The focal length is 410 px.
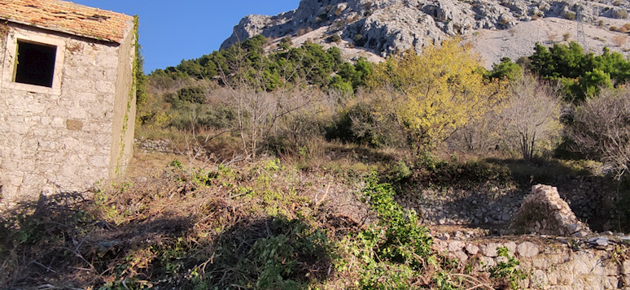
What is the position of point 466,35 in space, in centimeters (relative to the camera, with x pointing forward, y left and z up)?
(4813, -1834, 1312)

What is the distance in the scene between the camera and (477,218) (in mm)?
15135

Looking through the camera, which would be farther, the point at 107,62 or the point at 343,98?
the point at 343,98

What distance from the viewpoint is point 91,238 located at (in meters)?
4.22

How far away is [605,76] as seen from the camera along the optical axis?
20078 millimetres

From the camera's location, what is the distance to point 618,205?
939 cm

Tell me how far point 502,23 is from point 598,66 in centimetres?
3021

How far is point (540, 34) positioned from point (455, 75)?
3632cm

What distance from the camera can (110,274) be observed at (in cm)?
404

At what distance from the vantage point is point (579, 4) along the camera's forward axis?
53.2 meters

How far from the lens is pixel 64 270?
4171mm

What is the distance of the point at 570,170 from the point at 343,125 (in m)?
10.6

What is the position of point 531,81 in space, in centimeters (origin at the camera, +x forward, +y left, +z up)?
(2115, -1177, 344)

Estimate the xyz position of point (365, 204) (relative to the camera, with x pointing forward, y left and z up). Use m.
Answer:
(4.52, -0.58, -0.67)

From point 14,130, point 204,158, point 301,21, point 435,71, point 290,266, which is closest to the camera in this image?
point 290,266

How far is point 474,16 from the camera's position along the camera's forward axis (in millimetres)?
51890

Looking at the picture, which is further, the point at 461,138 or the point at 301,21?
the point at 301,21

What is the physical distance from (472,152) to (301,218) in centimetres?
1632

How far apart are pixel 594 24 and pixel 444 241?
58580 millimetres

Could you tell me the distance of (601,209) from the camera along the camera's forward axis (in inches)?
488

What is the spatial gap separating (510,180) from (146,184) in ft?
47.2

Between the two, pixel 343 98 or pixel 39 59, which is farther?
pixel 343 98

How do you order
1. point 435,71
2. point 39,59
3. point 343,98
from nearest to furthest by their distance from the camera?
point 39,59
point 435,71
point 343,98
